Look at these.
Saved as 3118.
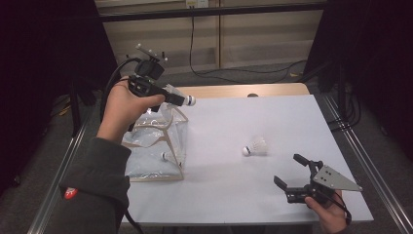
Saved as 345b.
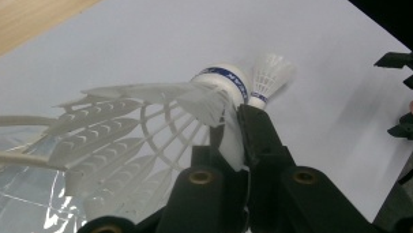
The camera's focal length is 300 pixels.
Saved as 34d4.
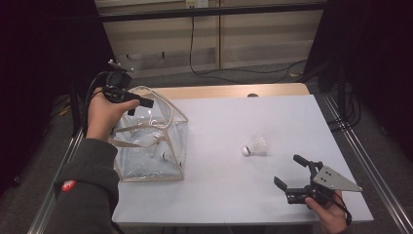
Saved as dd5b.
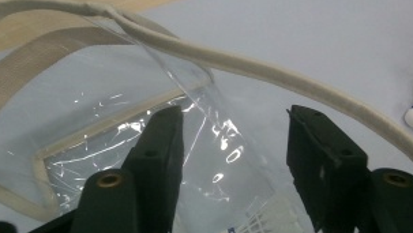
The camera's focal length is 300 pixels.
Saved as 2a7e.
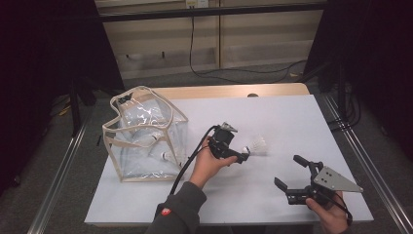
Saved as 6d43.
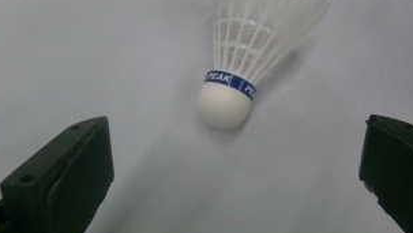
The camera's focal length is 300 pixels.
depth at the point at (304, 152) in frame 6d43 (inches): 6
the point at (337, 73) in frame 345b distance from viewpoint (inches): 19
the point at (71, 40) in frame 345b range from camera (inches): 16
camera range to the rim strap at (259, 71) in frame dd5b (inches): 6
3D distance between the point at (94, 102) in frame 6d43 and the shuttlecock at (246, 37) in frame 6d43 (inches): 3
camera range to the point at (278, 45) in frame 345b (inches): 19
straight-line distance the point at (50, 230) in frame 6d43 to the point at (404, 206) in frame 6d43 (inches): 3
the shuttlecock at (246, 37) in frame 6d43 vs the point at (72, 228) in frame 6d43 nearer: point at (72, 228) in frame 6d43
